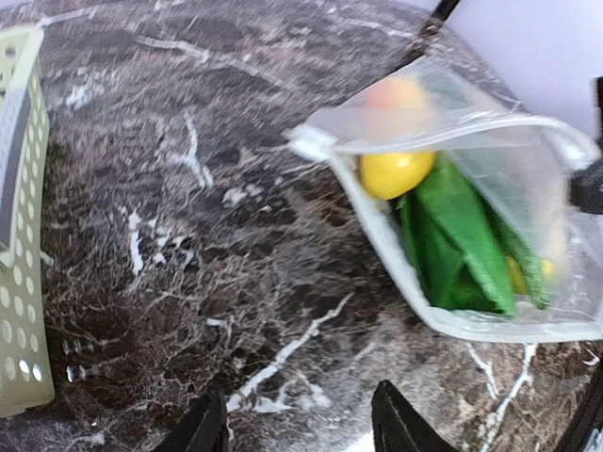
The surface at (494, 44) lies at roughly 56 cm from the camera.
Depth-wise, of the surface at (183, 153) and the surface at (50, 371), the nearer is the surface at (50, 371).
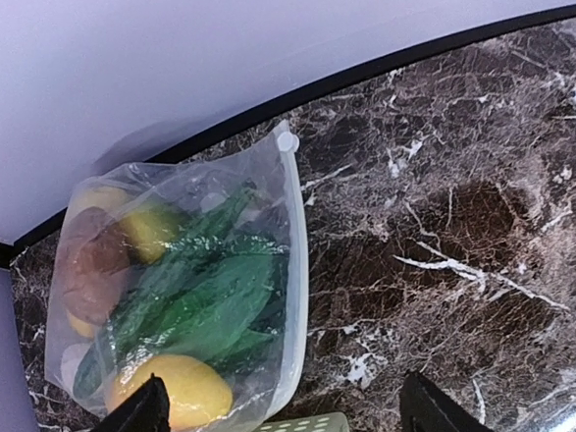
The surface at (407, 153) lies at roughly 28 cm from the camera.
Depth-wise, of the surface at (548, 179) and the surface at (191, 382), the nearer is the surface at (191, 382).
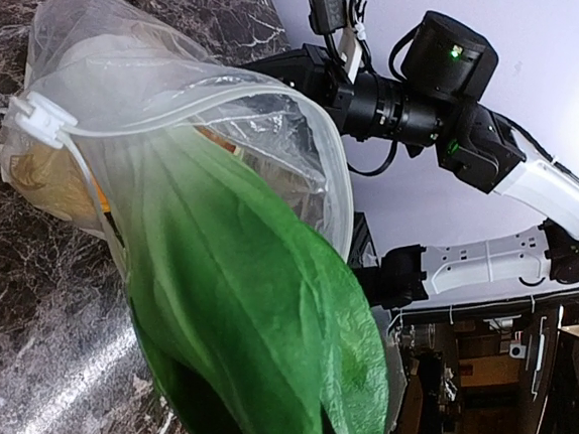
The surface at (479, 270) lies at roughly 44 cm from the camera.
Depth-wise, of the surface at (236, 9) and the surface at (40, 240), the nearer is the surface at (40, 240).
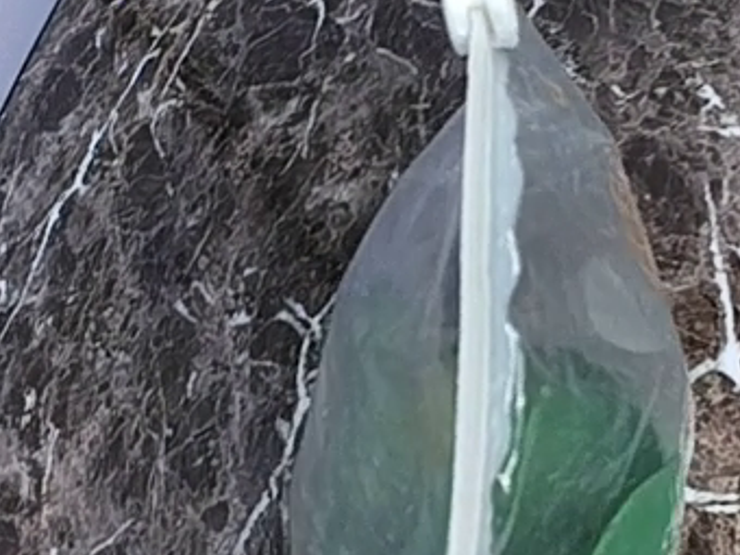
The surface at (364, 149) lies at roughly 46 cm from the camera.
